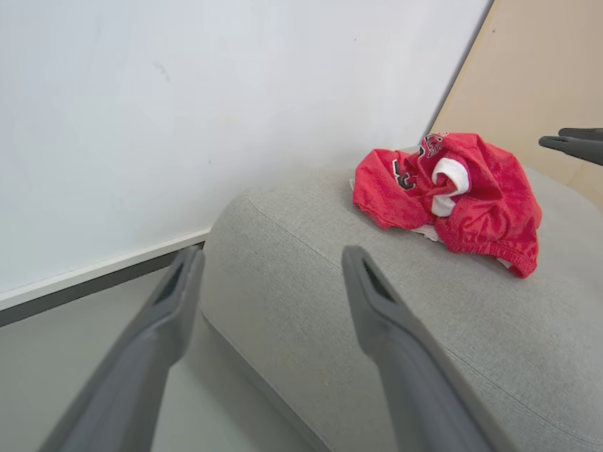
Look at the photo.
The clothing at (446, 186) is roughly 143 millimetres across.
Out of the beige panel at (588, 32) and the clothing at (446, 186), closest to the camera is the clothing.
